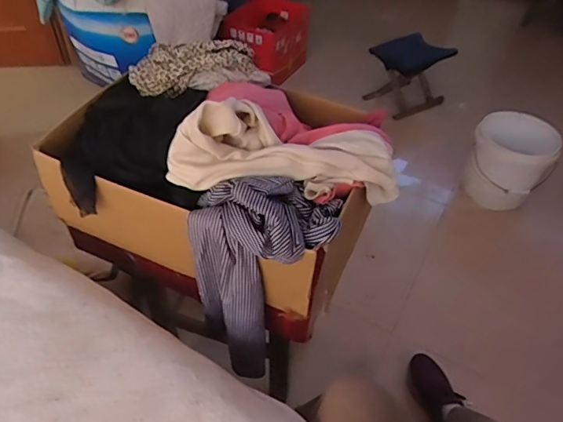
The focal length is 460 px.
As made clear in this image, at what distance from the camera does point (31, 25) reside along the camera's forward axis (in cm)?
186.6

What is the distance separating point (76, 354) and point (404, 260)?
113.0cm

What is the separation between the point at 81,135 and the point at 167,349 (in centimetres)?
35.3

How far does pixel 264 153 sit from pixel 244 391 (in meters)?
0.304

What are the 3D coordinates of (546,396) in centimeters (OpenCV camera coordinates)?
(71.5, 50.1, 128.3)

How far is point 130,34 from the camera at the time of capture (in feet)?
5.197

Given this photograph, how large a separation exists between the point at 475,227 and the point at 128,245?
1252mm

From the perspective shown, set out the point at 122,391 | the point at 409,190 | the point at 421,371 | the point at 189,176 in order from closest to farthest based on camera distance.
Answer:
the point at 122,391
the point at 189,176
the point at 421,371
the point at 409,190

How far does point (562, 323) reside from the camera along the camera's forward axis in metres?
1.368

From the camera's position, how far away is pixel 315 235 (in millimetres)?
576

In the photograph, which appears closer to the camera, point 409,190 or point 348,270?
point 348,270

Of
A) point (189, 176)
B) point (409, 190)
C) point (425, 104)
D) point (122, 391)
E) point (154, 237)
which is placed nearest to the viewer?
point (122, 391)

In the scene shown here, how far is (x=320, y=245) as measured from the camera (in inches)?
22.52

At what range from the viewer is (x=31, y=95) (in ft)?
7.079

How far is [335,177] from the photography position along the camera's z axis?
640 millimetres

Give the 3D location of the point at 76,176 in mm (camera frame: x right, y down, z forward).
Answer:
(-290, -48, 645)

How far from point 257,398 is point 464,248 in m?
1.147

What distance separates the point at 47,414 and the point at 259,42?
66.91 inches

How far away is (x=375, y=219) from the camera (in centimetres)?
150.8

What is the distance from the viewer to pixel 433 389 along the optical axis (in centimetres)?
111.0

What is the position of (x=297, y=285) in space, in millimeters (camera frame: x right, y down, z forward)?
(21, 100, 627)

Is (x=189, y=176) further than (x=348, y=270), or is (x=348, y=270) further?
(x=348, y=270)
